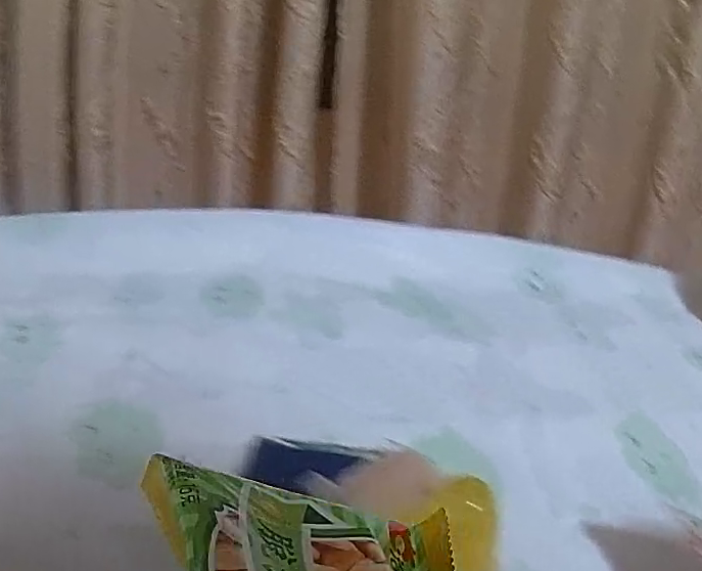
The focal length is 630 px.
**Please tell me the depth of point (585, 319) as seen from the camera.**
44.7cm

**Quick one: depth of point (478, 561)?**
20.0cm

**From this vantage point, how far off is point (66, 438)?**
26.2cm

